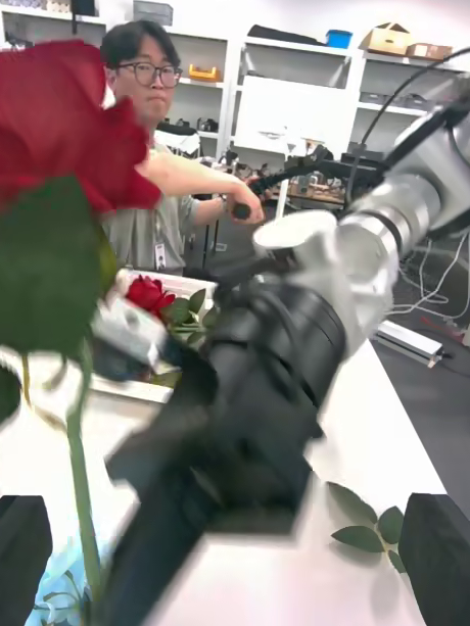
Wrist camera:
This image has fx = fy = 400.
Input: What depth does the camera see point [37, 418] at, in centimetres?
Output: 56.9
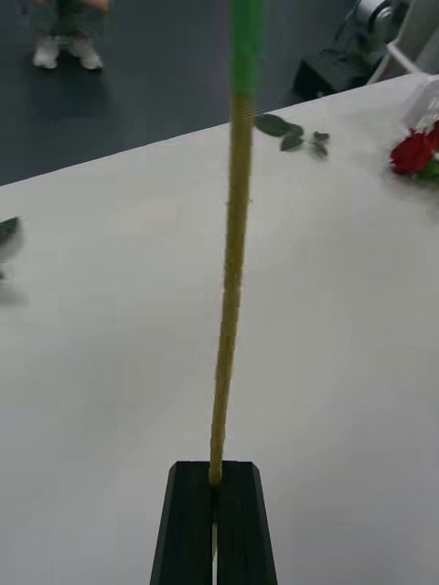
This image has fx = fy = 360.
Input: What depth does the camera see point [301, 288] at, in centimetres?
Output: 47.1
